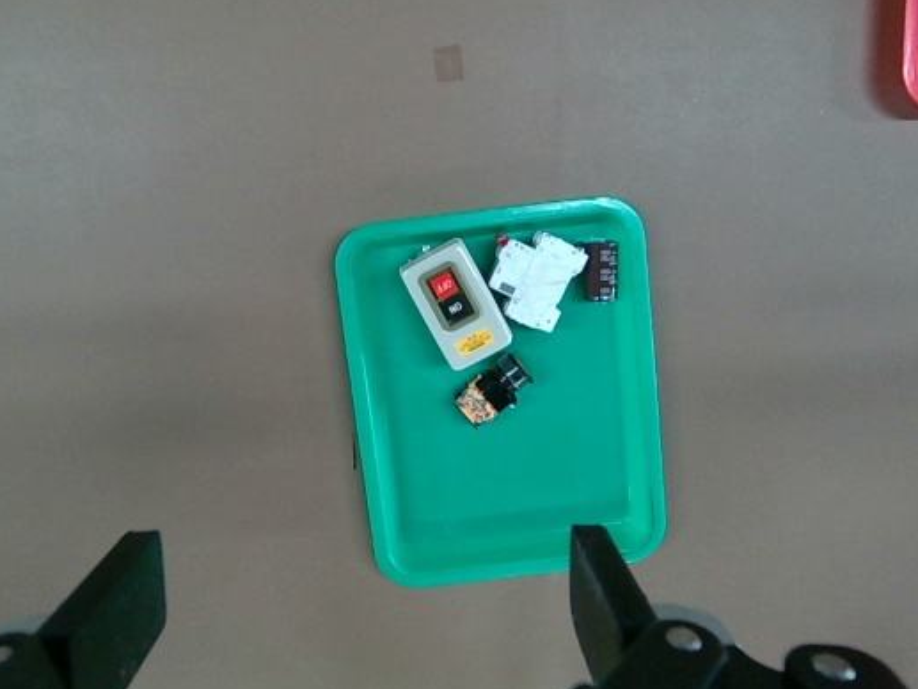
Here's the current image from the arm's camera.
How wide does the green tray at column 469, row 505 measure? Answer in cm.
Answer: About 26.4 centimetres.
